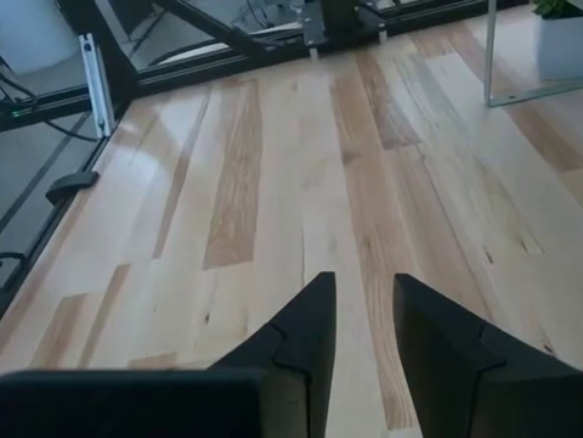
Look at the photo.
### Next: the spot at 456,248 or the spot at 43,161, which is closer to the camera?
A. the spot at 456,248 B. the spot at 43,161
A. the spot at 456,248

### Now find how far the spot at 213,248 is from the spot at 514,123.
A. 12.3 inches B. 20.9 inches C. 7.3 inches
A. 12.3 inches

### Could you estimate how far the spot at 213,248 is from the camera?
A. 14.1 inches B. 23.8 inches C. 40.0 inches D. 67.2 inches
A. 14.1 inches

